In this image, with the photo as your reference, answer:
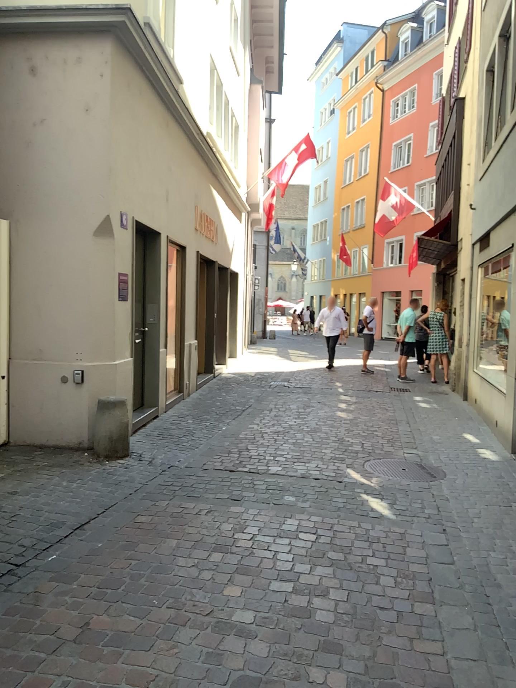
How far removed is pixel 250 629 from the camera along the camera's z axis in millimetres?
2527

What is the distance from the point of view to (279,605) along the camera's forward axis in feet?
9.01

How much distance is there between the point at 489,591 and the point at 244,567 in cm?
129

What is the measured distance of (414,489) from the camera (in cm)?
465

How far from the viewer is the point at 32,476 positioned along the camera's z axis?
183 inches

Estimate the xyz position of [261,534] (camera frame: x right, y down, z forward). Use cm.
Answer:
(1, 120, 359)

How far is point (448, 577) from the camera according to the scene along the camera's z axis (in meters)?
3.13

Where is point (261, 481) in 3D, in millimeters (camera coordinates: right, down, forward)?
(13, 1139, 4715)

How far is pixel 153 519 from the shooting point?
378 centimetres

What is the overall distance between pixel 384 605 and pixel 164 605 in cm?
106

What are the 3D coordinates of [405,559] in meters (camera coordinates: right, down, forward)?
(0.85, 1.26, 3.34)

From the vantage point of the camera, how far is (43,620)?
2.54 m

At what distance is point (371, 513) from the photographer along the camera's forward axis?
4.07 meters

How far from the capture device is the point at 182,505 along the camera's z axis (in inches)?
160
